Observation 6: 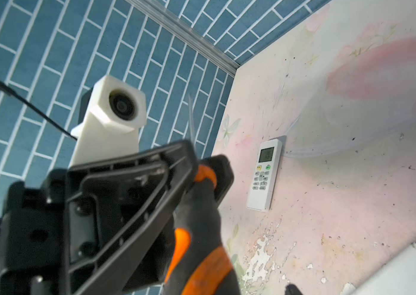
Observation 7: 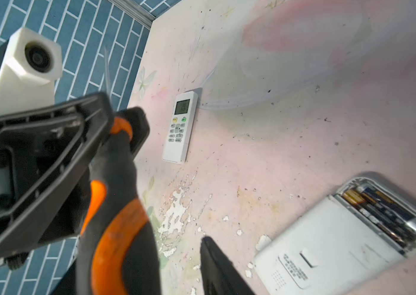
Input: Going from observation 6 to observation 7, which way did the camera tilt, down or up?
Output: down
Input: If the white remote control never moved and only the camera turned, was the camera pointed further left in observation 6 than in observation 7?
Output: yes
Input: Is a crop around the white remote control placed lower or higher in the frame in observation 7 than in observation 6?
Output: higher
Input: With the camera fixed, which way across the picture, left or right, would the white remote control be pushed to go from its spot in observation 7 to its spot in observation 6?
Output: right
